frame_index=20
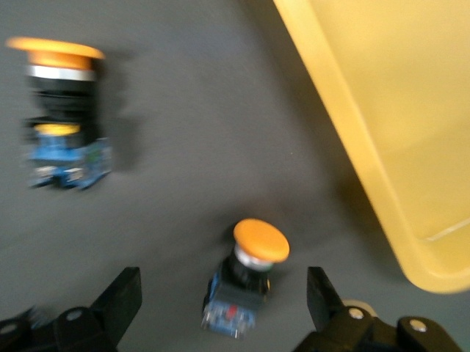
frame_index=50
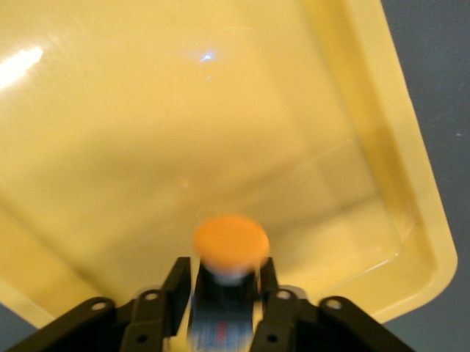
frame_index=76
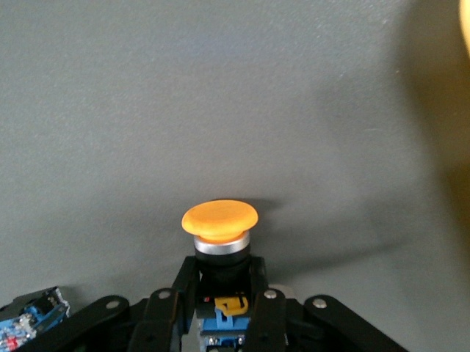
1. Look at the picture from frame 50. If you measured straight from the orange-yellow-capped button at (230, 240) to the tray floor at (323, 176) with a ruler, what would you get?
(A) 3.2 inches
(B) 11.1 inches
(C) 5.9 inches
A
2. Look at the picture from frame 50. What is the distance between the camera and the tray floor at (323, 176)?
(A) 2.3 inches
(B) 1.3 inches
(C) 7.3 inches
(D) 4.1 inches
C
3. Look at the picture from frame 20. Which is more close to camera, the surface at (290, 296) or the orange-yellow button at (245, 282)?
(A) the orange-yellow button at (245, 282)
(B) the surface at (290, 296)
A
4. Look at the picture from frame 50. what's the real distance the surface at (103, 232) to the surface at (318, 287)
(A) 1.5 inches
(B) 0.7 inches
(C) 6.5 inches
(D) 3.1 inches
C
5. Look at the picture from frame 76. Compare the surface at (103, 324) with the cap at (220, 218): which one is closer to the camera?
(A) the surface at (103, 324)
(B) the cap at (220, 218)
A
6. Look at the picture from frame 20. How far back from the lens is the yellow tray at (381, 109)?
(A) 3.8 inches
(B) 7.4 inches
B
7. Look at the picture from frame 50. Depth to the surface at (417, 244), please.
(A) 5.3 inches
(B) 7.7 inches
B
